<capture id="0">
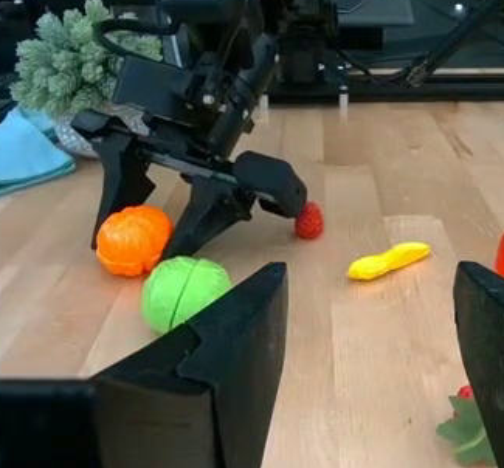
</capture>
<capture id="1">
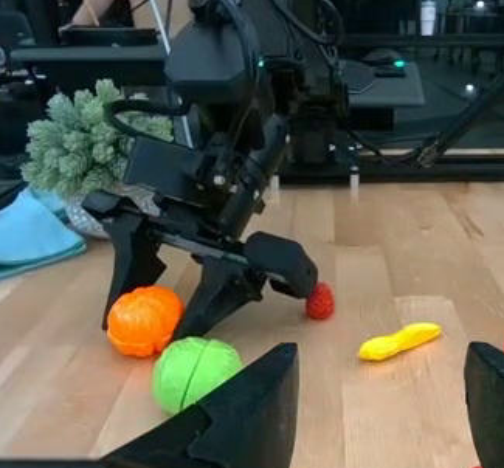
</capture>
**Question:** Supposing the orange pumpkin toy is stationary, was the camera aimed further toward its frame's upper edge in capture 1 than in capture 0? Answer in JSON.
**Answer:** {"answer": "yes"}

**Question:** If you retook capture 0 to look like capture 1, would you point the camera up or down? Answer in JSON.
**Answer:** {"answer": "up"}

